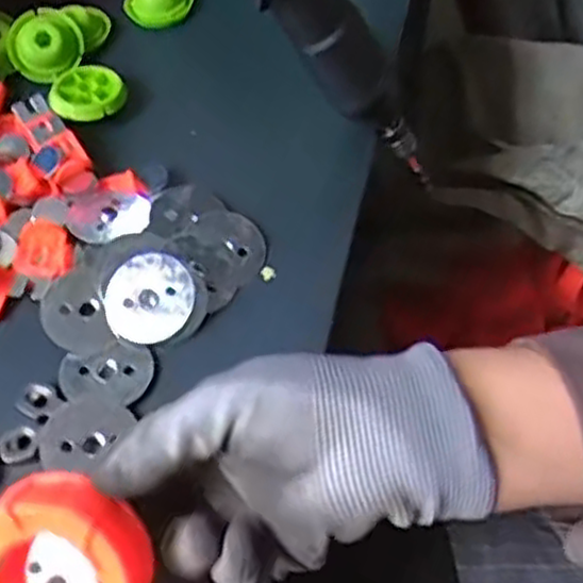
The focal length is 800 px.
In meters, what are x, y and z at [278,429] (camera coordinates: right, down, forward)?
(-0.005, 0.049, 0.288)

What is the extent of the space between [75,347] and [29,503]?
0.433 feet

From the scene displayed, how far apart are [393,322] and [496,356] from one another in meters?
0.452

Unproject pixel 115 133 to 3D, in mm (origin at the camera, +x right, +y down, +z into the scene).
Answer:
(-110, -99, 493)

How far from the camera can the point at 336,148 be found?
1.612 feet

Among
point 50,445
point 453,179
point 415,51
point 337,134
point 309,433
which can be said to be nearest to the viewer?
point 309,433

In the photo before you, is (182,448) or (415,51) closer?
(182,448)

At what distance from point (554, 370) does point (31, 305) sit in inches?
10.14

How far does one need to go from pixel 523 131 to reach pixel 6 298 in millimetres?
583

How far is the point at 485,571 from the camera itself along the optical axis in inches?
17.77

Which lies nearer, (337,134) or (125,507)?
(125,507)

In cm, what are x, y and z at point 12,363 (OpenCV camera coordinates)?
(-14.2, 3.7, 40.1)

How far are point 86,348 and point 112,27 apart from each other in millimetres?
264

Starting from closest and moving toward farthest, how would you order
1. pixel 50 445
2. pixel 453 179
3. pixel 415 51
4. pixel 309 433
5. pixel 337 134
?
pixel 309 433 < pixel 50 445 < pixel 337 134 < pixel 453 179 < pixel 415 51

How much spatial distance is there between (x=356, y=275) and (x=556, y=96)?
27.1 centimetres

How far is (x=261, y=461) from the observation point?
0.961ft

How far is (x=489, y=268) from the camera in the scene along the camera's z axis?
751 mm

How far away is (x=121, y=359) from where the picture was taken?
40.2 cm

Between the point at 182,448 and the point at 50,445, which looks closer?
the point at 182,448

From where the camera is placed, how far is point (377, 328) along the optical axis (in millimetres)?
778

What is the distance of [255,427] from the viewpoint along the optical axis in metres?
0.287

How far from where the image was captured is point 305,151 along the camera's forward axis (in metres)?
0.494

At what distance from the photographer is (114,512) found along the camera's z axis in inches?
11.52
